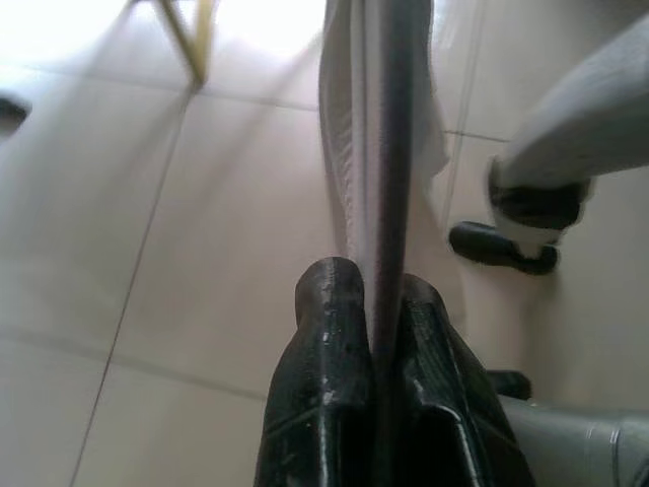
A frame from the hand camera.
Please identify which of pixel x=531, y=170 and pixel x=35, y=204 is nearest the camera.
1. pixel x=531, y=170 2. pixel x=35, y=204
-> 1
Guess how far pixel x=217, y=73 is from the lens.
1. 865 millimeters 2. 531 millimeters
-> 1
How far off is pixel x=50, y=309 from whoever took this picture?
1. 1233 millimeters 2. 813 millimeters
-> 2
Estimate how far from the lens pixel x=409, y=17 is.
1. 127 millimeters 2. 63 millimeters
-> 2
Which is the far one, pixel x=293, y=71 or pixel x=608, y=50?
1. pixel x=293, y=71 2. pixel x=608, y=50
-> 1
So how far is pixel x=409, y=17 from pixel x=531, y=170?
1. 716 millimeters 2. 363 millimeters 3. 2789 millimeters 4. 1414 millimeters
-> 2
